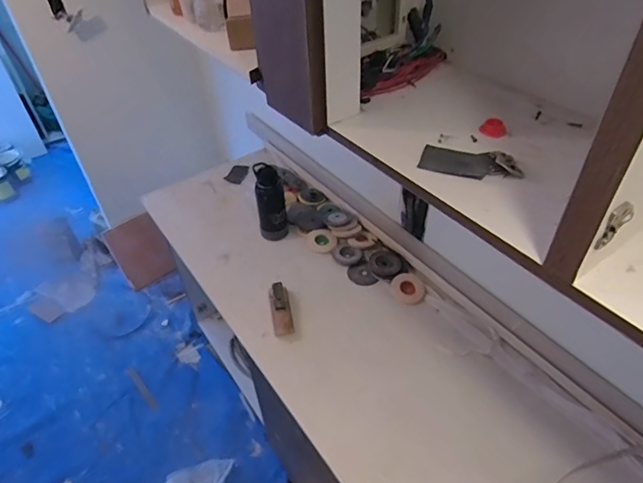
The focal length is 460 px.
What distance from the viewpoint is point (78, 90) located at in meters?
2.152

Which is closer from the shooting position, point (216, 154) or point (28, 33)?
point (28, 33)

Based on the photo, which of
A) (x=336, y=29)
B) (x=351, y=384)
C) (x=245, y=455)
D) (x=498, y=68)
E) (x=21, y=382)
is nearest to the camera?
(x=336, y=29)

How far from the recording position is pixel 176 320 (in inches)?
95.84

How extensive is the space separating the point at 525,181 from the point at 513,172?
27mm

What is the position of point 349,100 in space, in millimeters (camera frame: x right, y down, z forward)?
(49, -247, 804)

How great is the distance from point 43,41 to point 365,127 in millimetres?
1907

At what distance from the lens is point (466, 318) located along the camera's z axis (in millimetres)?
1253

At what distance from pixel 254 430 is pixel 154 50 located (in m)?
1.768

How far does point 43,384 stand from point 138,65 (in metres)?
1.581

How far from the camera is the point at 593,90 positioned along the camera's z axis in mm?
736

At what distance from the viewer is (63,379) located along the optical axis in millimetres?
2179

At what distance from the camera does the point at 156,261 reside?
8.771 ft

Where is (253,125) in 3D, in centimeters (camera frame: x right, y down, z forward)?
(-30.0, -51.6, 203.8)

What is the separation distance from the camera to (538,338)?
1.181 meters

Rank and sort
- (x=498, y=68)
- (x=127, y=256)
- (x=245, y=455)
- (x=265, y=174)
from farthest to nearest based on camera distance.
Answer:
(x=127, y=256), (x=245, y=455), (x=265, y=174), (x=498, y=68)

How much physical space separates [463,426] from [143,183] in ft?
6.740

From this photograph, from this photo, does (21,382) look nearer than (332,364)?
No

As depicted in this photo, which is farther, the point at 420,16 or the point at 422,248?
the point at 422,248

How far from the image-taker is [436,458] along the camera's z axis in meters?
1.022

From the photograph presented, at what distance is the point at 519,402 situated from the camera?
1115mm

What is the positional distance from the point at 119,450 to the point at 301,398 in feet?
4.170

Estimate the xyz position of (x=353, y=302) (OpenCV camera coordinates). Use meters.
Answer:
(0.091, 0.175, 1.327)
